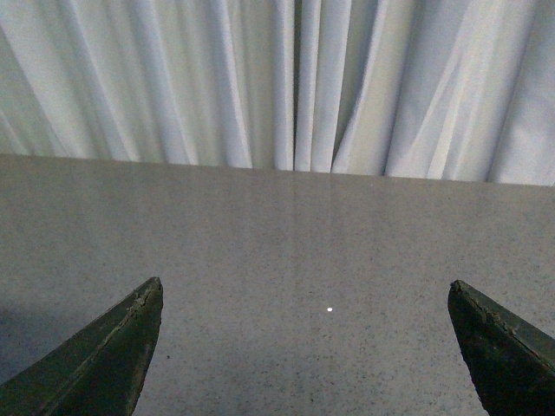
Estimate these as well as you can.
Is the spot at [24, 149] at a shallower depth than the spot at [447, 132]?
[a] Yes
[b] No
[b] No
Give the depth of the spot at [3, 123] relative to the camera.
[a] 77.4 cm
[b] 137.7 cm
[a] 77.4 cm
What's the distance between the spot at [447, 132] and the spot at [87, 269]?
[a] 30.7 cm
[b] 58.9 cm
[c] 113.0 cm
[d] 216.8 cm
[b] 58.9 cm
